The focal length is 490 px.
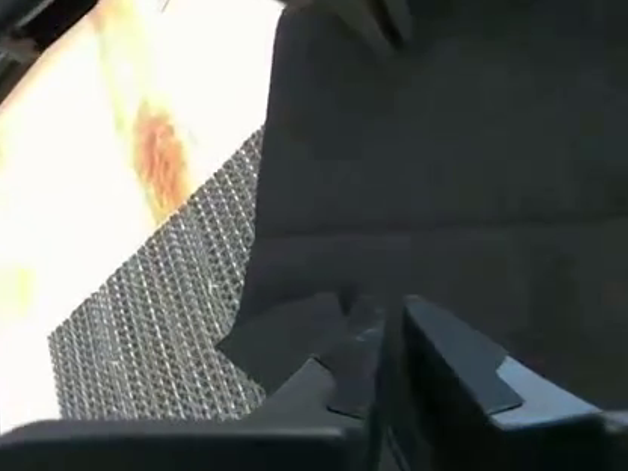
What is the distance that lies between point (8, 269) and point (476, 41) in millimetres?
346

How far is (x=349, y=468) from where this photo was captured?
0.04 meters

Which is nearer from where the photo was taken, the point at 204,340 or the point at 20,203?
the point at 204,340

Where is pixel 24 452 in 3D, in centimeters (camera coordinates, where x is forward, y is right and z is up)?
(3.6, -2.0, -1.5)

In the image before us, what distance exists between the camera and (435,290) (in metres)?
0.17

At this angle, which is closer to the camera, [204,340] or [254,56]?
[204,340]

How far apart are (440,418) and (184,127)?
0.25m

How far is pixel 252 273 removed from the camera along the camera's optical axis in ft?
0.72

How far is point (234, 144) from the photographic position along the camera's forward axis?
25.7 cm

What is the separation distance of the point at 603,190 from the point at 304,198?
114 millimetres

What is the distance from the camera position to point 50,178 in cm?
36.3

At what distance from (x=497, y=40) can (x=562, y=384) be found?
0.12 metres

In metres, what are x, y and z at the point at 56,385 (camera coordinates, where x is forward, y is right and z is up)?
(0.296, -0.147, -0.087)

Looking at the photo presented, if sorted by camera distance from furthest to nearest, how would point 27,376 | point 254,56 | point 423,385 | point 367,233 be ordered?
point 27,376 → point 254,56 → point 367,233 → point 423,385

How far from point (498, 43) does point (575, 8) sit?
27 mm

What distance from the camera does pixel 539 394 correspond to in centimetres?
6.1

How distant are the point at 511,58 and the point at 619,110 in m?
0.04

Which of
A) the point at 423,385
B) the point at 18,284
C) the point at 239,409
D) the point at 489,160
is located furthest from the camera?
the point at 18,284

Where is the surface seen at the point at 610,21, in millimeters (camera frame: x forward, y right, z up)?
(155, 99, 71)

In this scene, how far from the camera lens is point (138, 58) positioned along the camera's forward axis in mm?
335

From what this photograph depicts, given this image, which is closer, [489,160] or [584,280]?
[584,280]

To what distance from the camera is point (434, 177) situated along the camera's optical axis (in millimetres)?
179

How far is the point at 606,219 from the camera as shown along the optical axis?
0.14 meters
